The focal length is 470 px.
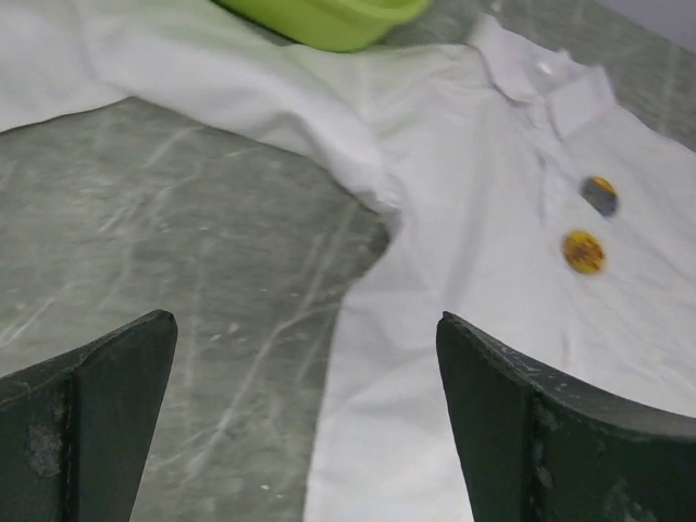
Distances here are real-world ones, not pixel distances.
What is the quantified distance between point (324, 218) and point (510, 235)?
0.174 metres

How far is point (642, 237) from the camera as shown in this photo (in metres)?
0.489

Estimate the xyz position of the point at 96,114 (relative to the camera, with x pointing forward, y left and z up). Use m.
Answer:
(0.312, 0.173, 0.101)

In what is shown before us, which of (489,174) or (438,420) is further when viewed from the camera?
(489,174)

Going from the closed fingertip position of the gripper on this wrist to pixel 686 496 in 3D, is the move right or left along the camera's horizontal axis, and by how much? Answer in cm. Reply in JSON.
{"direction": "right", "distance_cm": 5.1}

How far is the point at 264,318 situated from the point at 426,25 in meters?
0.332

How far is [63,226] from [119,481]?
231mm

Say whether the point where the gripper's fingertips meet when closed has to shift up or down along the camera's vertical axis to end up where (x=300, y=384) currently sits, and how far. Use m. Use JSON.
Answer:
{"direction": "down", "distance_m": 0.065}

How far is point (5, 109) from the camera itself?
0.286 metres

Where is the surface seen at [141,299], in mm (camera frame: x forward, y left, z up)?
(291, 131, -25)

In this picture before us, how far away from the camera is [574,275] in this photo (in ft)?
1.435

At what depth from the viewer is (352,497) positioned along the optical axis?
0.298 meters

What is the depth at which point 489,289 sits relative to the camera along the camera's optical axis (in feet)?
1.289

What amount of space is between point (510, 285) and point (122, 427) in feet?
1.155

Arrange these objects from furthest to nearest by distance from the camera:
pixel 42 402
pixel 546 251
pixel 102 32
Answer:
pixel 546 251
pixel 102 32
pixel 42 402

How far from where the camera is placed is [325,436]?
1.013ft

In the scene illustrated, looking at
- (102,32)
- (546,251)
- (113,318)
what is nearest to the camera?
(113,318)

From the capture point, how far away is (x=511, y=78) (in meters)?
0.482

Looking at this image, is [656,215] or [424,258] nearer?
[424,258]

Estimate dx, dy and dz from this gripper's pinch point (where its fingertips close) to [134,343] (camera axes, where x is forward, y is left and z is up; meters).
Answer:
(-0.035, 0.039, -0.002)

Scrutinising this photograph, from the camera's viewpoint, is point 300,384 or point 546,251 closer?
point 300,384

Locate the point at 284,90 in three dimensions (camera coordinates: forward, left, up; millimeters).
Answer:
(312, 43, 114)

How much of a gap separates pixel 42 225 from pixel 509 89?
42.8 centimetres

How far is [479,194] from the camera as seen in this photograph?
422mm

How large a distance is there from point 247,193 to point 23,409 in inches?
10.93

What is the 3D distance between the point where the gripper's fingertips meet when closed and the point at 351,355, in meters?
0.191

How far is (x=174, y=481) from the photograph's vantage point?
10.61 inches
